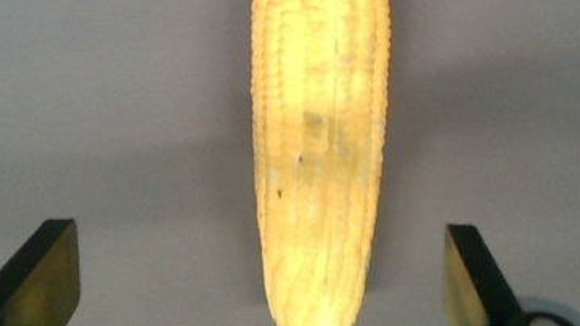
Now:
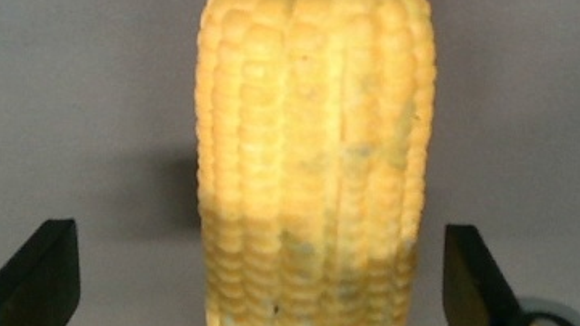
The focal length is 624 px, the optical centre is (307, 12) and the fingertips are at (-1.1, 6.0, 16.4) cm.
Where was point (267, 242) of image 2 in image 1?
[296, 118]
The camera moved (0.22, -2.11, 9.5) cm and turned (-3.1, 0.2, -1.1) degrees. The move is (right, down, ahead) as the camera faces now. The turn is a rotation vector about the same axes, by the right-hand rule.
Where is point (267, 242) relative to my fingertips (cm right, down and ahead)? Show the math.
Match in image 1: (296, 118)
Lens distortion: small
Without the rotation = (296, 118) rotated by (3.1, -0.2, 1.1) degrees = (292, 83)
Disparity in y = 83 - 242 = -159 px
Pixels from centre = 83 - 12 = 71 px
Depth = (focal length * move down - pixels from centre * move ahead) / disparity = (624 * (-2.11) - 71 * 9.5) / (-159) = (-1316.64 - 674.5) / (-159) = -1991.14 / (-159) = 12.5 cm
Right of the camera = (x - centre x) * depth / focal length = (267 - 307) * 12.5 / 624 = -0.8 cm
Down from the camera = (y - centre y) * depth / focal length = (242 - 12) * 12.5 / 624 = 4.6 cm
Offset = (right, down, depth) - fingertips = (-0.8, 4.6, 12.5) - (-1.1, 6.0, 16.4) = (0.3, -1.4, -3.9) cm
Between the fingers? maybe
